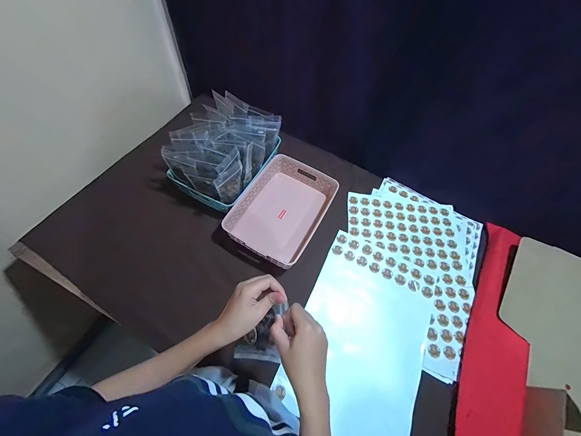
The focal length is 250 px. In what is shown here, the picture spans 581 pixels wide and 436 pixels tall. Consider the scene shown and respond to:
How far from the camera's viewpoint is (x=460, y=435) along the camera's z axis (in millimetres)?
537

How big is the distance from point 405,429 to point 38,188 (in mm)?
1228

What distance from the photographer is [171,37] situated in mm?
885

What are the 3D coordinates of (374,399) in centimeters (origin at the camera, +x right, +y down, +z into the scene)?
(19.5, 42.1, 58.6)

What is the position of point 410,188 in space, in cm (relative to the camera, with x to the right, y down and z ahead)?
(42.3, -10.4, 89.3)

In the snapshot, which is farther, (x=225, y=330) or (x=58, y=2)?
(x=58, y=2)

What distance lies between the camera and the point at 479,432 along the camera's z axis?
0.532m

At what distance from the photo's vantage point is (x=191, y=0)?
3.012 ft

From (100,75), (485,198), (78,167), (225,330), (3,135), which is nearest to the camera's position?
(225,330)

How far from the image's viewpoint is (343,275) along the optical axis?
2.379 ft

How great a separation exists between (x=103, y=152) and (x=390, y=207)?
1.043 meters

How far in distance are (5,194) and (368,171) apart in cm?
113.4

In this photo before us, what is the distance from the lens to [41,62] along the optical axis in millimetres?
551

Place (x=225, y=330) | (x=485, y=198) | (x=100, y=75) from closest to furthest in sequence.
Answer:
(x=225, y=330) → (x=100, y=75) → (x=485, y=198)

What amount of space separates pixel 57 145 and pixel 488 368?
4.335ft

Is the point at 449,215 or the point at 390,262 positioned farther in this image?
the point at 449,215

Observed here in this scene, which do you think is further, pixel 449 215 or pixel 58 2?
pixel 449 215

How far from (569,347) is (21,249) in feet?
4.925

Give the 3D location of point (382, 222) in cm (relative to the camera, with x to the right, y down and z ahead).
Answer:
(29.5, 1.4, 80.9)

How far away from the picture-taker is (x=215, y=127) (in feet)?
2.409

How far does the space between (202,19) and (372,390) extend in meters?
1.297

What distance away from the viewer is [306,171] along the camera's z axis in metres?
0.813

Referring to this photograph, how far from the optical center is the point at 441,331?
0.660 metres
